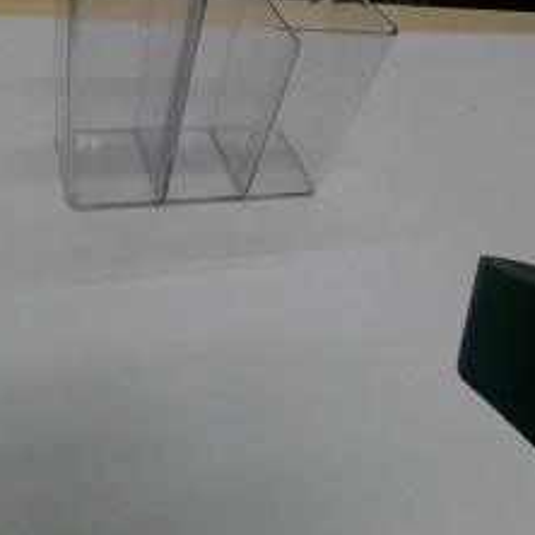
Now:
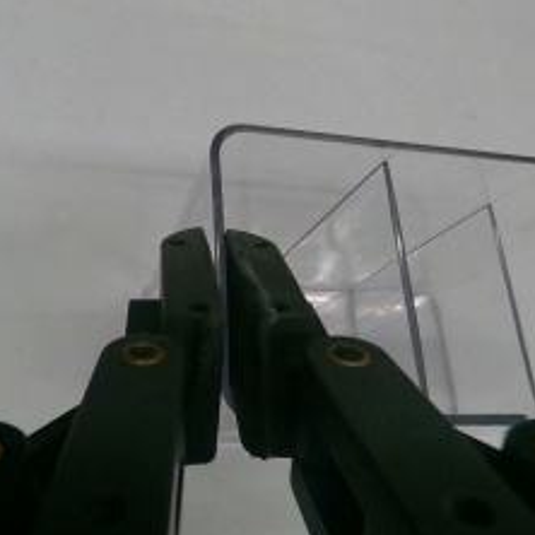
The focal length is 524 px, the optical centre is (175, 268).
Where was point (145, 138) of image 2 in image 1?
hidden
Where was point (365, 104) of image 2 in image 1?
hidden
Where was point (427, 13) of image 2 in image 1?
hidden
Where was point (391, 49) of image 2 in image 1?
hidden
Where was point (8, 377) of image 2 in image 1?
[28, 328]
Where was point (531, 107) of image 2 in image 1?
[405, 101]
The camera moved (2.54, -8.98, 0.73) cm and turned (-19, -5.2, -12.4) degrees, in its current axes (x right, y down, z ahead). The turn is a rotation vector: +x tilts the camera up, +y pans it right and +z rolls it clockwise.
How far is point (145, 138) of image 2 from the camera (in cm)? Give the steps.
Match in image 1: hidden, so can't triangulate
Depth ≈ 22.2 cm
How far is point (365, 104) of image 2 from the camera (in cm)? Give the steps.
Match in image 1: hidden, so can't triangulate
Depth ≈ 25.0 cm
